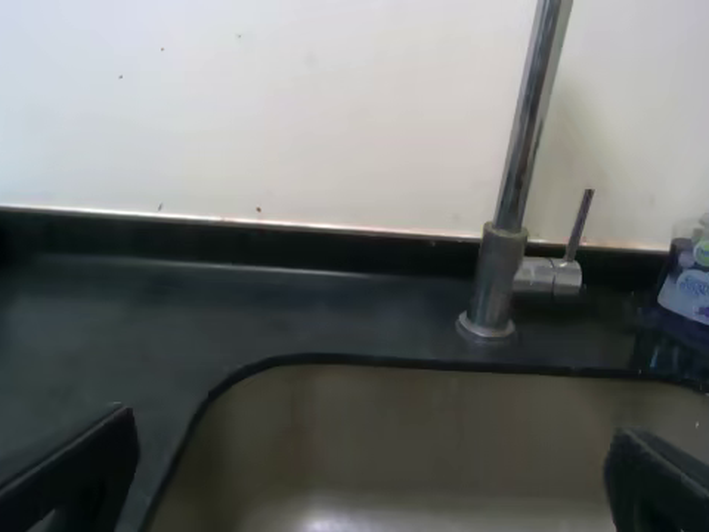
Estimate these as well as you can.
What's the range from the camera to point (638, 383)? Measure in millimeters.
387

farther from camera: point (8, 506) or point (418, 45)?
point (418, 45)

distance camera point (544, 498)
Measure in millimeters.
433

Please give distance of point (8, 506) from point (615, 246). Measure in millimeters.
545

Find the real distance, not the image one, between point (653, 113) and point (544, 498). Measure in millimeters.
373

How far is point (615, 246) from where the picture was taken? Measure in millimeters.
501

